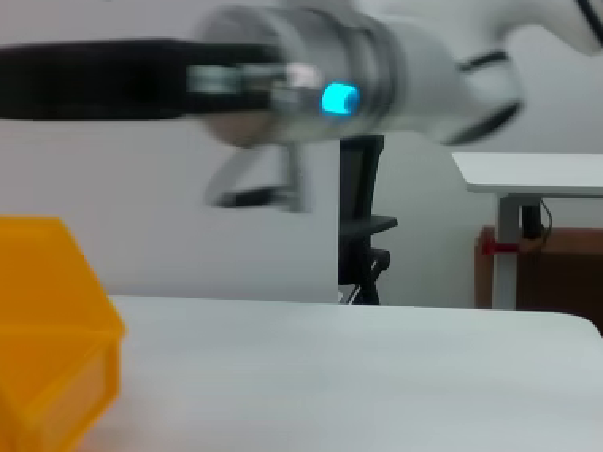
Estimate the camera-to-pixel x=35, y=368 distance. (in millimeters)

About 507 millimetres from the camera.

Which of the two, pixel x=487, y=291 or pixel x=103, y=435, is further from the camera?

pixel x=487, y=291

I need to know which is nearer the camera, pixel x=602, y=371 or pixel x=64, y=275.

Pixel x=64, y=275 is nearer the lens.

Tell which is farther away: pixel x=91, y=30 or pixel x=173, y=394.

Probably pixel x=91, y=30.

